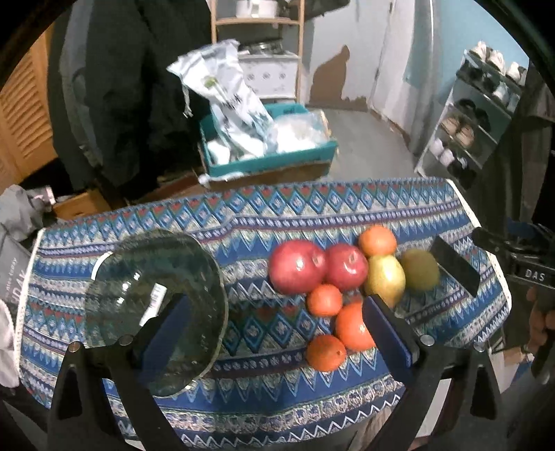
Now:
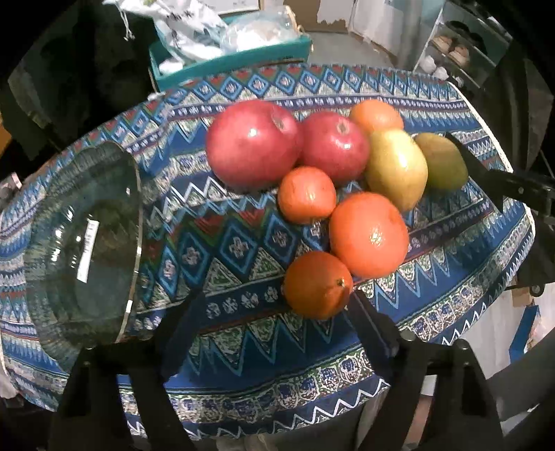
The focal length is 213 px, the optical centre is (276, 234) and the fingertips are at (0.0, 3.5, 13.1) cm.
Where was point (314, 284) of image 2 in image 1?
[323, 353]
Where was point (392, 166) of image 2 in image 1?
[381, 283]
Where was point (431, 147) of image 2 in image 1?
[413, 262]
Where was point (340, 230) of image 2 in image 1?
[342, 324]
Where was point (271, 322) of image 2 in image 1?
[296, 372]
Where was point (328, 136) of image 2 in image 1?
[343, 264]
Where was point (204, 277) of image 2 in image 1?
[260, 343]
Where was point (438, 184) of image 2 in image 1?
[415, 288]
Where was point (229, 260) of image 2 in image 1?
[275, 335]
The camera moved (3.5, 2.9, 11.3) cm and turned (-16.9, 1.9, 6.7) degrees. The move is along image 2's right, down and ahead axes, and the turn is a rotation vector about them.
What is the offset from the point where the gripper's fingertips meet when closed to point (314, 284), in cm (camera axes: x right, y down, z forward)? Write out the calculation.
Same point in image 1: (323, 353)
Lens distortion: too large to triangulate
Depth ~ 12.3 cm
Right of the camera ~ 2.3 cm
Down from the camera ~ 3.0 cm
From the fingertips = (right, down, depth) - fingertips = (2.3, 3.0, 12.3) - (0.0, 3.5, 13.1) = (2.3, -0.5, -0.8) cm
Would the fingertips close on that exact spot? maybe
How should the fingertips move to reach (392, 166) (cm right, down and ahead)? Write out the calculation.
Same point in image 1: (381, 283)
Lens distortion: too large to triangulate
Depth ~ 15.4 cm
Right of the camera ~ 9.9 cm
Down from the camera ~ -5.8 cm
From the fingertips = (right, down, depth) - fingertips = (9.9, -5.8, 15.4) - (0.0, 3.5, 13.1) = (9.9, -9.3, 2.3) cm
Would the fingertips close on that exact spot? no
